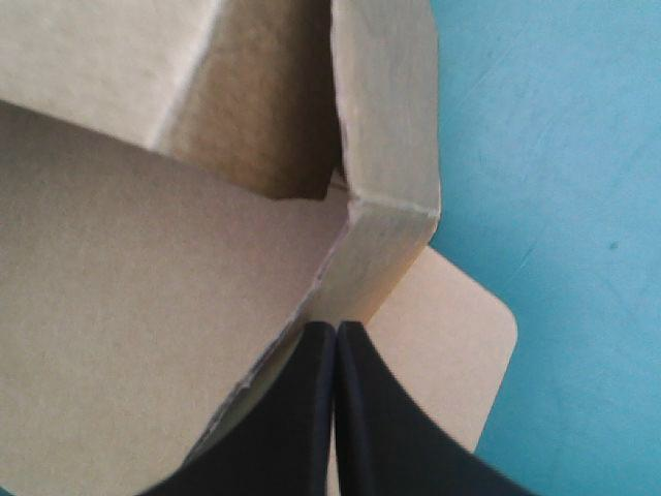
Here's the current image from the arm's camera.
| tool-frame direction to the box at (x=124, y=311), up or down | down |
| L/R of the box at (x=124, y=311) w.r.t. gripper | left |
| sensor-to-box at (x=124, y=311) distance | 12.8 in |
